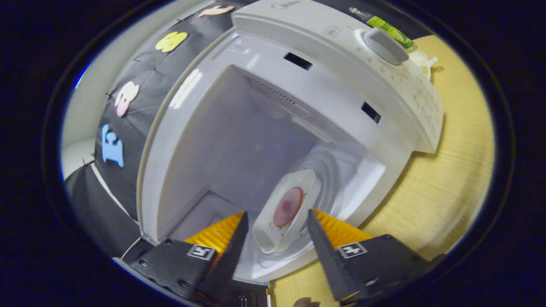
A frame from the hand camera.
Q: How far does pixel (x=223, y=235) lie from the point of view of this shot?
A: 8.8 cm.
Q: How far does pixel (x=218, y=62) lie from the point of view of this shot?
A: 8.9 cm.
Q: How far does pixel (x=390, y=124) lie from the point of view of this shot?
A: 10.2 cm.
